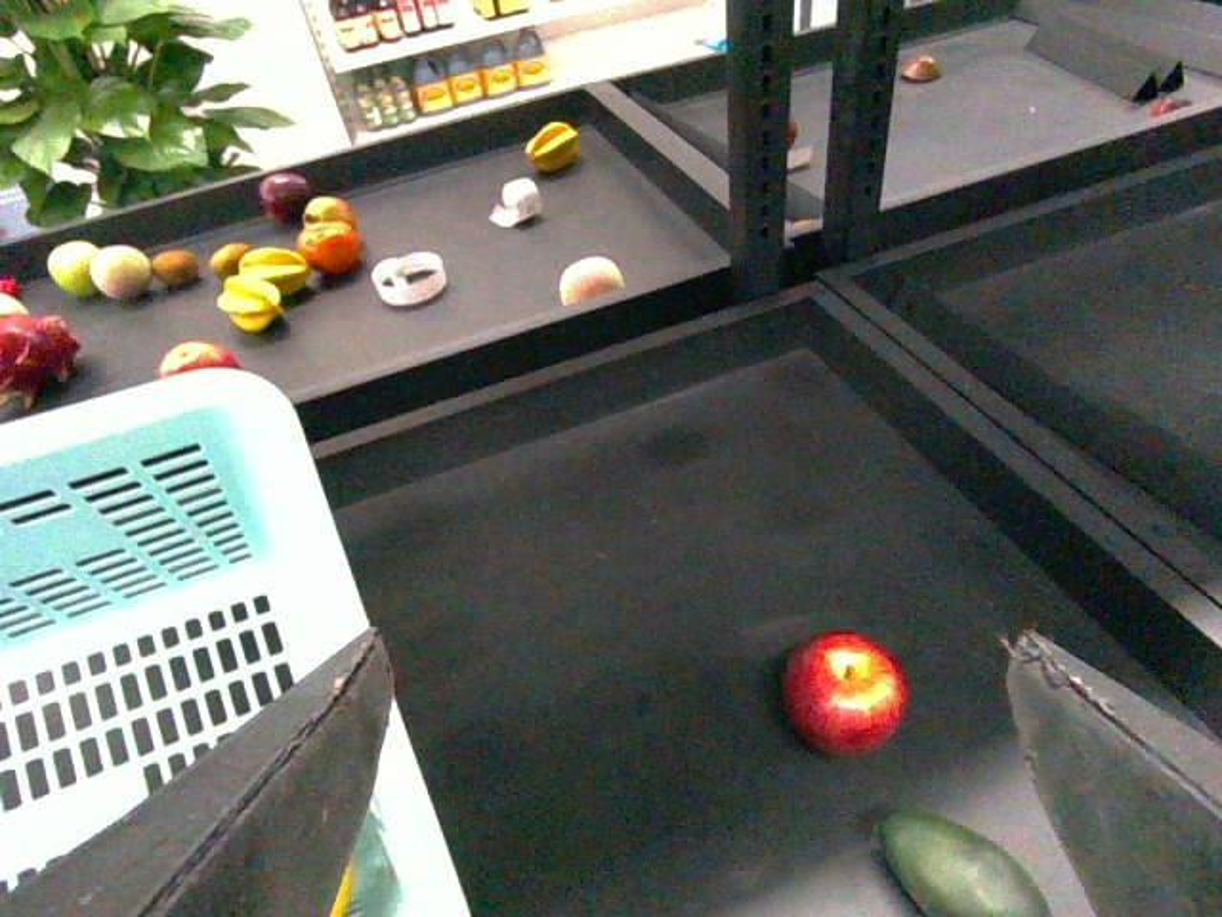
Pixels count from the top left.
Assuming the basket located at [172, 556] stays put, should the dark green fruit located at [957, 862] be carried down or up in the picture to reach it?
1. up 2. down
1
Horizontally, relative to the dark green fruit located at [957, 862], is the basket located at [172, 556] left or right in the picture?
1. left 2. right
1
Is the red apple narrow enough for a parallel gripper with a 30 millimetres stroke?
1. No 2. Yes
1
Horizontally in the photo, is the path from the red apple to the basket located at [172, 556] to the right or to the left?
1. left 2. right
1
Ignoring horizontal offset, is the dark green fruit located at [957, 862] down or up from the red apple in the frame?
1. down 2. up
1
